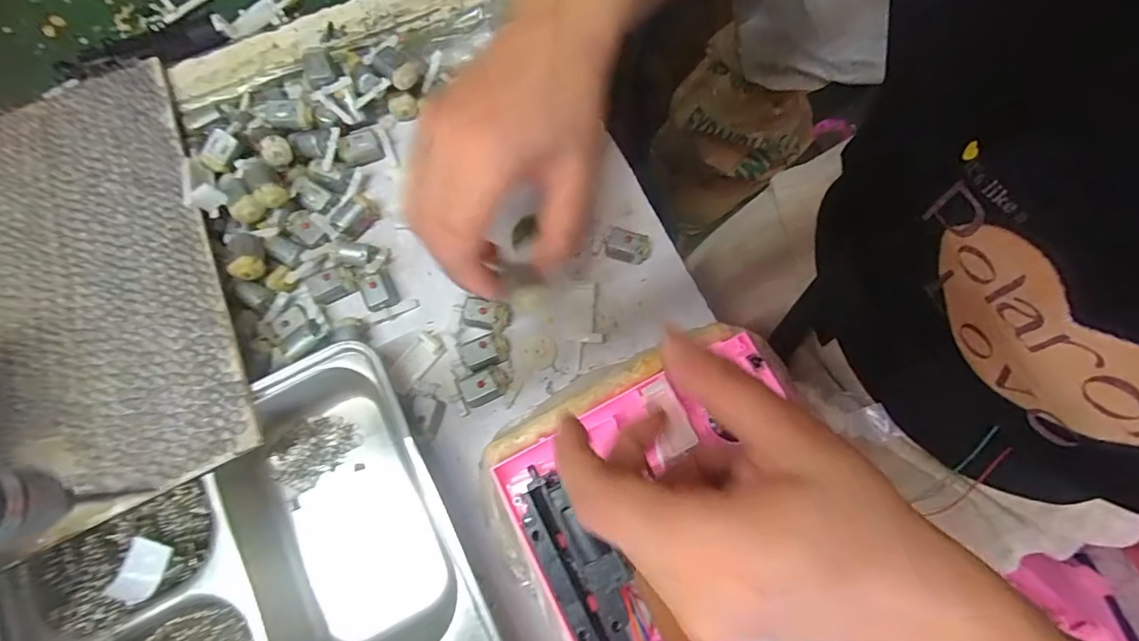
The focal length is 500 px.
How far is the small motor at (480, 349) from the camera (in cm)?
31.7
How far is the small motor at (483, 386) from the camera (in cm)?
31.2
